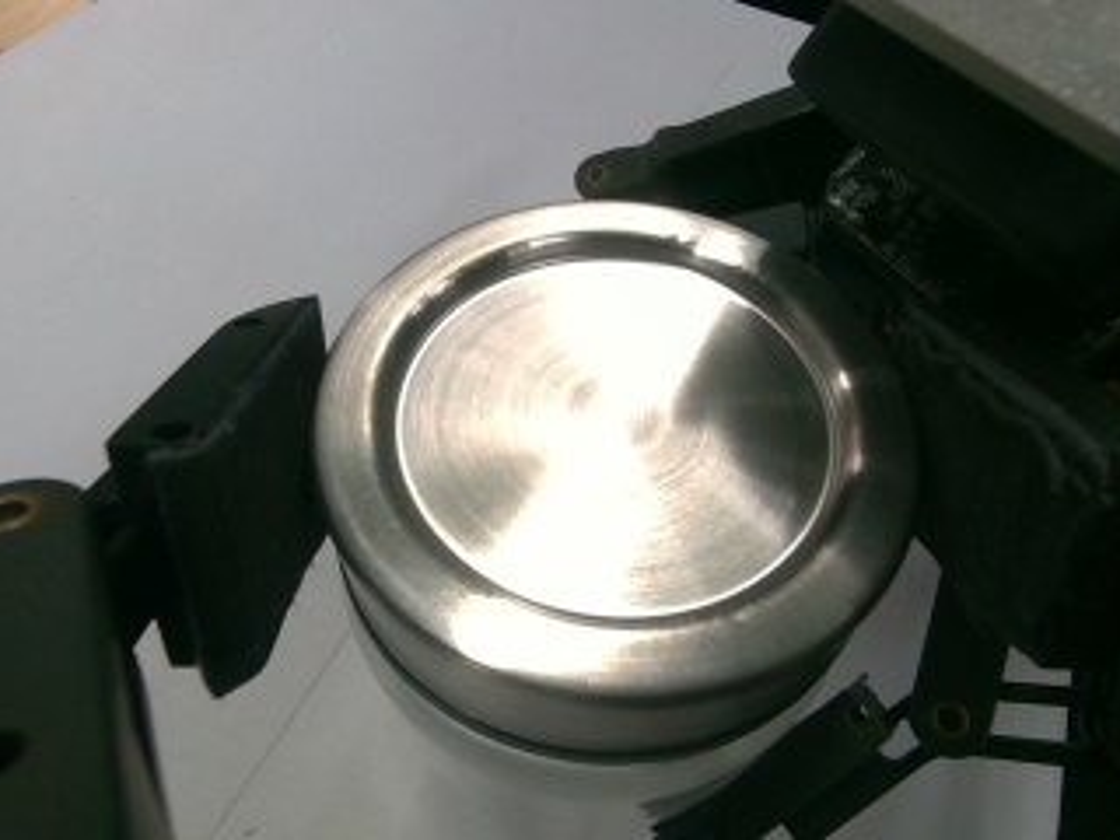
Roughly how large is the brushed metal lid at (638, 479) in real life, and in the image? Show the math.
True size ≈ 6.8 cm
Endpoints: (320, 479), (911, 479)
Size in pixels = 911 - 320 = 591 px
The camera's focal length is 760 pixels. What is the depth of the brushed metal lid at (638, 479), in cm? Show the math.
Depth = focal length × true size / size in pixels = 760 × 6.8 / 591 = 8.7 cm
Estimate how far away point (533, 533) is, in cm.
8.4
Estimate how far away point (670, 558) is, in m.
0.08
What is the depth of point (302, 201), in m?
0.32
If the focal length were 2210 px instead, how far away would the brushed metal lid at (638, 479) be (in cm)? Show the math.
Depth = focal length × true size / size in pixels = 2210 × 6.8 / 591 = 25.4 cm
